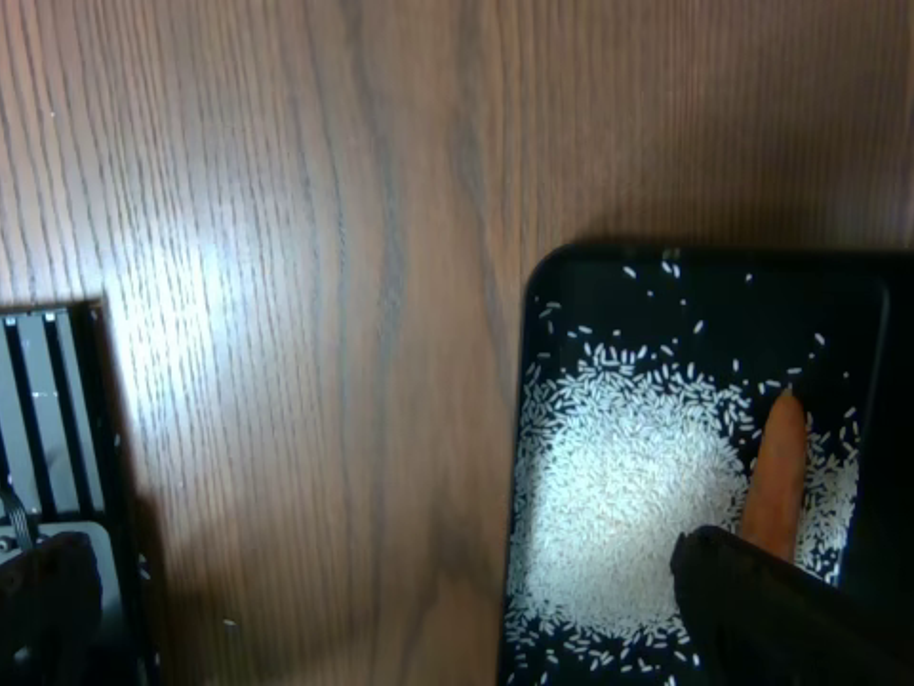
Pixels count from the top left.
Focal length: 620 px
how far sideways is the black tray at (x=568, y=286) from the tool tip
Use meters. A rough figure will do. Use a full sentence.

The off-center distance of the black tray at (x=568, y=286) from the gripper centerline is 0.09 meters right.

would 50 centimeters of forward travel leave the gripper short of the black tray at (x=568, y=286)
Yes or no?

No.

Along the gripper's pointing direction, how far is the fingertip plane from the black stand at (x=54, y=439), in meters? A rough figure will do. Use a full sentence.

The axial distance from the jaws to the black stand at (x=54, y=439) is 0.18 meters.

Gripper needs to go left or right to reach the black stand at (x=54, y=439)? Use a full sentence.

Measured against the claw, the black stand at (x=54, y=439) lies left.

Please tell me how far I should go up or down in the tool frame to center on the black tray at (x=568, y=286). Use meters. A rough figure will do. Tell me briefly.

It's 0.03 meters down.

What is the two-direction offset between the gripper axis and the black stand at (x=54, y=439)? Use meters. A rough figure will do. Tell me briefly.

It's 0.16 meters left and 0.11 meters down.

